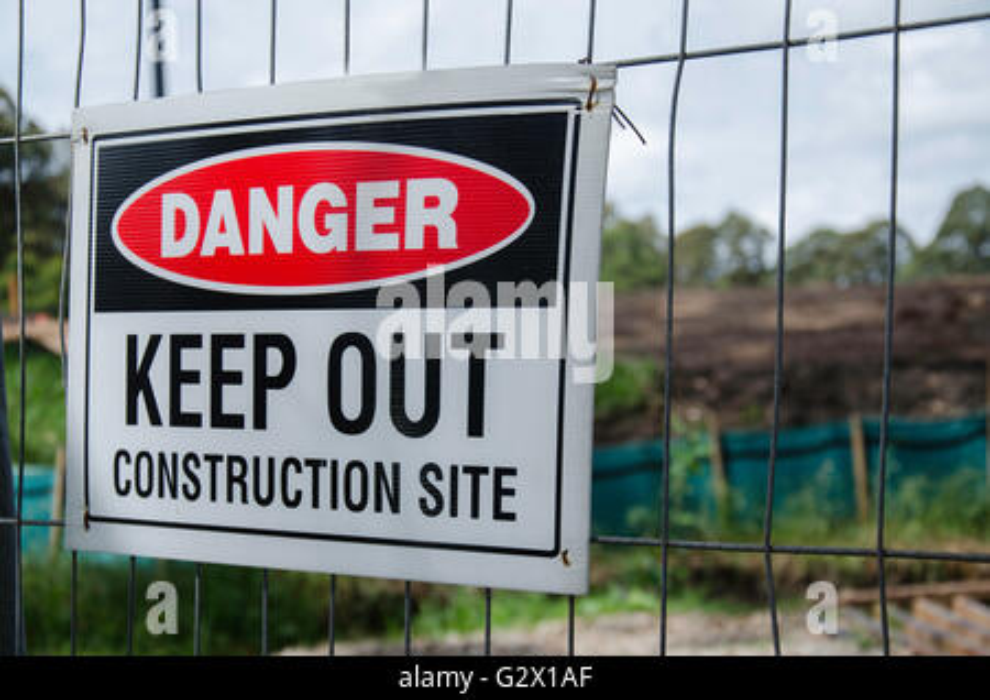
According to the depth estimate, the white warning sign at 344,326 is 1.37 m from the camera.
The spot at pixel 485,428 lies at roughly 1.33 m from the camera.
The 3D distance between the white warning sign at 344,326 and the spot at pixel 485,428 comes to 0.16 m.
